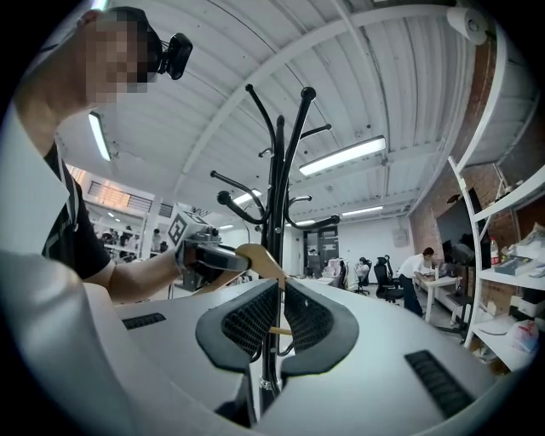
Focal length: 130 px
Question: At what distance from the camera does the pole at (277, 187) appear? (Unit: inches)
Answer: Depth: 10.4in.

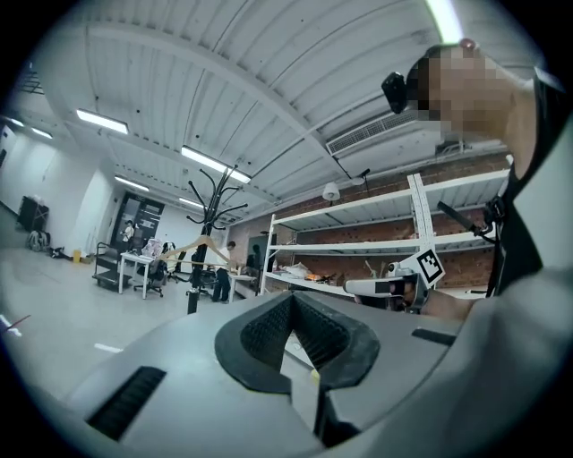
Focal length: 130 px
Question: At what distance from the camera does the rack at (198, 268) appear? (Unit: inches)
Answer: Depth: 24.2in.

